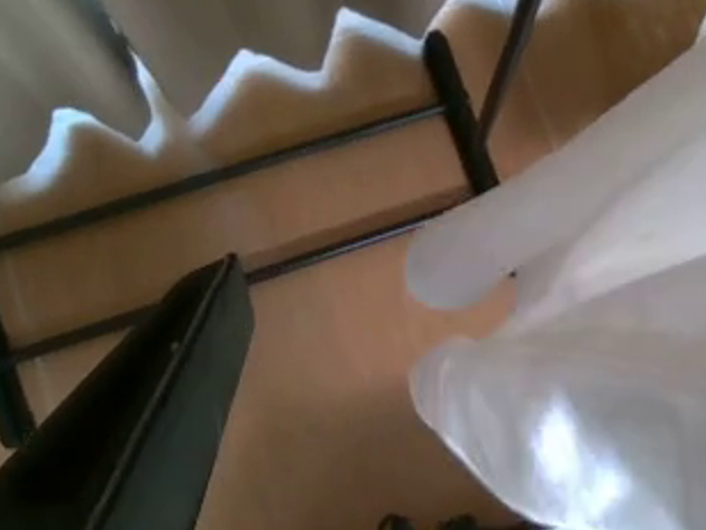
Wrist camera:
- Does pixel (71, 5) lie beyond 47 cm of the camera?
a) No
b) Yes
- b) Yes
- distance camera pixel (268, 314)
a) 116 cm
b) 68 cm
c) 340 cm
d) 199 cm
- a) 116 cm
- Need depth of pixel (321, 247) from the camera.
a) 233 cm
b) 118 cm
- b) 118 cm
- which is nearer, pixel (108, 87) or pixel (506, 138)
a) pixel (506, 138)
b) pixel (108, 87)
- b) pixel (108, 87)
